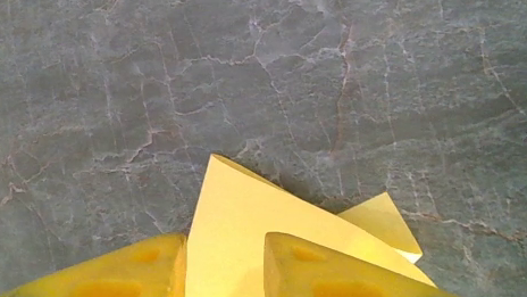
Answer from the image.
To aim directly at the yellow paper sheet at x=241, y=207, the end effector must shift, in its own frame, down.
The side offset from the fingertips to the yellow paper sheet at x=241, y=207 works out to 0.006 m right.
